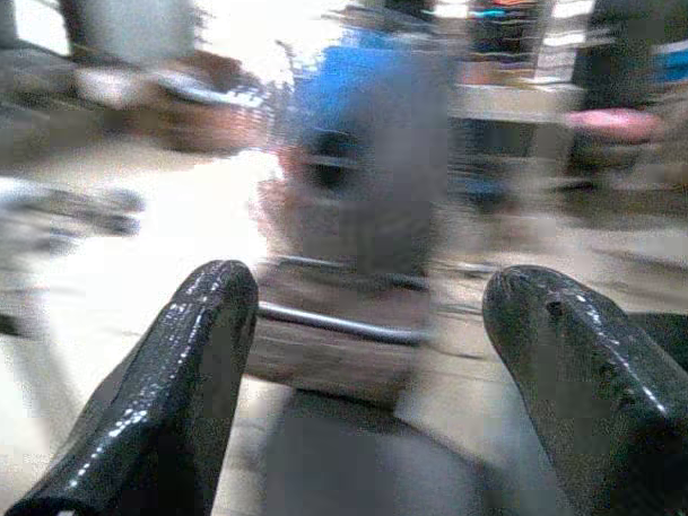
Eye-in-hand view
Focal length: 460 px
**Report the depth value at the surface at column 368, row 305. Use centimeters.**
Roughly 85.5 cm

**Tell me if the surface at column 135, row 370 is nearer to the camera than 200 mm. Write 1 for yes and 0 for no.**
1

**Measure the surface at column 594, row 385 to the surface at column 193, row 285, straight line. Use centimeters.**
Roughly 6.8 cm

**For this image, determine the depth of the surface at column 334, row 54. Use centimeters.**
Roughly 82.6 cm

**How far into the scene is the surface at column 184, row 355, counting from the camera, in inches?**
Roughly 2.6 in

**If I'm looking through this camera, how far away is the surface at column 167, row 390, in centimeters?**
Roughly 6.0 cm

